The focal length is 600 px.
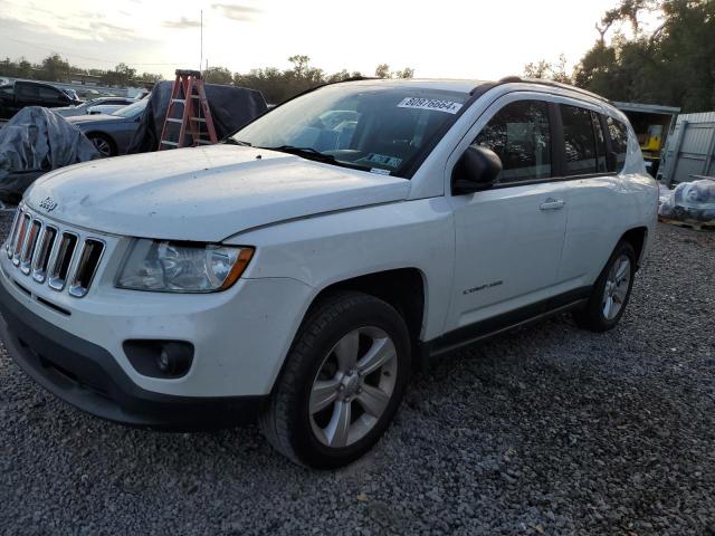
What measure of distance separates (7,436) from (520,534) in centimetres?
233

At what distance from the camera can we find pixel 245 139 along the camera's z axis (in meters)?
3.78

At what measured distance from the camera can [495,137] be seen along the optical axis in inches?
130

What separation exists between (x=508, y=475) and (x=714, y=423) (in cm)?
160

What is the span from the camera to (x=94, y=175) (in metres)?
2.69

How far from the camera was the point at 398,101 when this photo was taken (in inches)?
134

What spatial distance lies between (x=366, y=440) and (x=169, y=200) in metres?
1.39

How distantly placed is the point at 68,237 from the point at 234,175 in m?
0.74

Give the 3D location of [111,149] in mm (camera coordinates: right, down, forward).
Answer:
(-4601, -2222, 11188)

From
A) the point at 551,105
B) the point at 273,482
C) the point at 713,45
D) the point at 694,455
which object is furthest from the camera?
the point at 713,45

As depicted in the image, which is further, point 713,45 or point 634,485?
point 713,45

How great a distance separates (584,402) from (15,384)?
10.7 ft

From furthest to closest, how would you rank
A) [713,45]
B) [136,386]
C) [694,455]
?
[713,45] → [694,455] → [136,386]

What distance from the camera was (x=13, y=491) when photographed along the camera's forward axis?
95.0 inches

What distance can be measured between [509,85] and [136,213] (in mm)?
2276

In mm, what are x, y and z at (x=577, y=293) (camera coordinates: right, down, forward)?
(1532, 175, 4180)

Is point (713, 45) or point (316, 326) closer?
point (316, 326)

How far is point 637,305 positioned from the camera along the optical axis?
5.85 m

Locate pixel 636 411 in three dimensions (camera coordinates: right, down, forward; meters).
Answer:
(1.67, 0.86, 3.60)

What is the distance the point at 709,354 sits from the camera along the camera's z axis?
4.70 m

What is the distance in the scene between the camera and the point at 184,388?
2115 millimetres

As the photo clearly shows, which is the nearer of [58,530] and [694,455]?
[58,530]

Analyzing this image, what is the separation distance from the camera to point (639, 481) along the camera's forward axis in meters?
2.89
